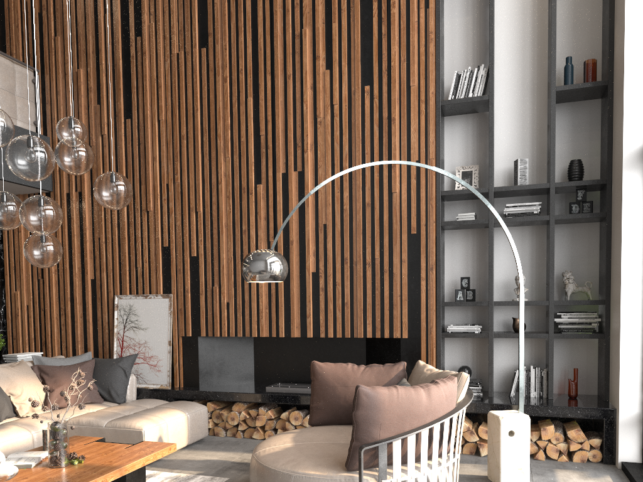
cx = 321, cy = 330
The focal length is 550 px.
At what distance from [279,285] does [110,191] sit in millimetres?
2240

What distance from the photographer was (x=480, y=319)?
5.34 m

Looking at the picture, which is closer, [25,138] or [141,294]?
[25,138]

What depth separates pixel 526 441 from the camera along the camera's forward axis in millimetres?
3934

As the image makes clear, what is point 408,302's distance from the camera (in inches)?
200

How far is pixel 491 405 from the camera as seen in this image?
186 inches

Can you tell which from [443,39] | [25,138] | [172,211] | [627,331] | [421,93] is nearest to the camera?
[25,138]

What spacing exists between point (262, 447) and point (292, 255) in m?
2.28

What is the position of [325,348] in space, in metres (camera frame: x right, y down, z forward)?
(0.04, 0.19, 5.82)

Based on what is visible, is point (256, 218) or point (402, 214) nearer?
point (402, 214)

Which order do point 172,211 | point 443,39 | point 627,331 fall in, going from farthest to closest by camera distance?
1. point 172,211
2. point 443,39
3. point 627,331

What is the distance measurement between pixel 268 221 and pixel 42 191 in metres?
2.81

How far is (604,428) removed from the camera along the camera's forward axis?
445cm

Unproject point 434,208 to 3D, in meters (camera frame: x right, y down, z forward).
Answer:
(1.03, -1.12, 5.04)

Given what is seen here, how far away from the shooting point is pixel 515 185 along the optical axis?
197 inches

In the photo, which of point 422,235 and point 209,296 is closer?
point 422,235

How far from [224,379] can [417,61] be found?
365 cm

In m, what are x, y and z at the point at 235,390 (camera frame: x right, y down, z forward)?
(-0.88, 0.61, 5.63)

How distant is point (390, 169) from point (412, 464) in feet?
9.76

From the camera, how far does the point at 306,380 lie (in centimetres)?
590

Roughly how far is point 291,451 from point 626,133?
347cm

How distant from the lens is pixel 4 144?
3.03 metres

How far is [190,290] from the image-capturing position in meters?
5.78
